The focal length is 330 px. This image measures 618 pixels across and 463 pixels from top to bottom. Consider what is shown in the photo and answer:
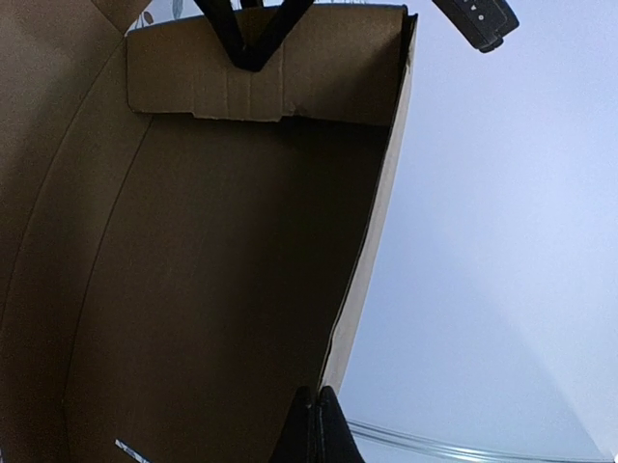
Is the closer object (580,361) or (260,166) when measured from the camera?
(260,166)

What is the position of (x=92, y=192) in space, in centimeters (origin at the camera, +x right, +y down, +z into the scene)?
(-14.5, -2.5, 18.6)

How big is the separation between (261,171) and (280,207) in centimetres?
2.6

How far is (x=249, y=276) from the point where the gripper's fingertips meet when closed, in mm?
87

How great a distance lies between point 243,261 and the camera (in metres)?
0.171

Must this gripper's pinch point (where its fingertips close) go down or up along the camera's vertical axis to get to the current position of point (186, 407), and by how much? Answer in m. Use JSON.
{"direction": "down", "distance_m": 0.046}

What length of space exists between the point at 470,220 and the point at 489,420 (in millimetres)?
505

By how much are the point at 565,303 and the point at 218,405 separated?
73.4 cm

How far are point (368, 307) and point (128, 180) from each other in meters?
0.620

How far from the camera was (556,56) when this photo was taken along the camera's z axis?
50.7cm

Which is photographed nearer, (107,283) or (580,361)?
(107,283)

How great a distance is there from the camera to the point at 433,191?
25.69 inches

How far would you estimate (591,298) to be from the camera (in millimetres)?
534

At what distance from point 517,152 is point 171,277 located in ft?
2.199

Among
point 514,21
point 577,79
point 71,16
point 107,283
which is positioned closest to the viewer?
point 514,21

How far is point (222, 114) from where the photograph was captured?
0.590 feet

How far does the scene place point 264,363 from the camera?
15.4 centimetres

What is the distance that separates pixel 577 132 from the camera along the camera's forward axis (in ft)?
1.691

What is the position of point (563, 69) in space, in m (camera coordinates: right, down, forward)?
(0.546, -0.345, 0.506)

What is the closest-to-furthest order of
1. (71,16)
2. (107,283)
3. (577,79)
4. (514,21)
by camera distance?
(514,21), (71,16), (107,283), (577,79)

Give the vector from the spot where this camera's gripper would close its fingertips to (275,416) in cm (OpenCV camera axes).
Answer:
(-1.8, 4.0, 5.2)

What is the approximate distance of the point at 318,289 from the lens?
0.158 metres

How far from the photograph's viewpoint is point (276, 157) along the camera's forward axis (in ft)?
0.596

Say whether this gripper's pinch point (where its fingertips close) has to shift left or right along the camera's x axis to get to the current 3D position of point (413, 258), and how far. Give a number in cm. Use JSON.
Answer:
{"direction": "right", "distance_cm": 22.0}

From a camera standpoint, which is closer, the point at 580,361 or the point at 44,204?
the point at 44,204

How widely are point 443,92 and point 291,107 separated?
0.583 metres

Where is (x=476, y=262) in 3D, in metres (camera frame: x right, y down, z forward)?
(0.349, 0.070, 0.632)
